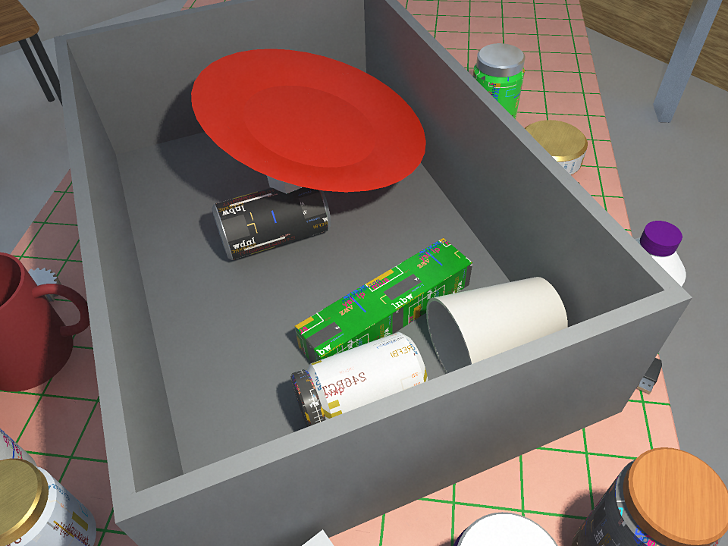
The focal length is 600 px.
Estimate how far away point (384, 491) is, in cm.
45.8
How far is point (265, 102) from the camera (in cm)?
67.7
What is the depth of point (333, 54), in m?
0.840
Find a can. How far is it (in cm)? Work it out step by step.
Position in the image: (270, 219)
Edge pixels: (219, 233), (326, 200)
Size in pixels = √((326 - 219)² + (233 - 200)²) = 112 px
True size ≈ 12.1 cm
Distance from the camera = focal length · true size / size in pixels = 600 · 12.1 / 112 = 64.8 cm
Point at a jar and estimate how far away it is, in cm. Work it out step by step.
Position in the image: (358, 378)
Edge pixels: (297, 399), (418, 353)
Size in pixels = √((418 - 297)² + (399 - 353)²) = 129 px
True size ≈ 11.1 cm
Distance from the camera = focal length · true size / size in pixels = 600 · 11.1 / 129 = 51.6 cm
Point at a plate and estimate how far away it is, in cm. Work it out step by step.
Position in the image: (308, 120)
Edge pixels: (193, 86), (423, 154)
Size in pixels = √((423 - 193)² + (154 - 86)²) = 240 px
True size ≈ 25.9 cm
Distance from the camera = focal length · true size / size in pixels = 600 · 25.9 / 240 = 64.8 cm
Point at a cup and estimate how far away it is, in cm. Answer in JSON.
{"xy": [492, 320], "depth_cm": 51.4}
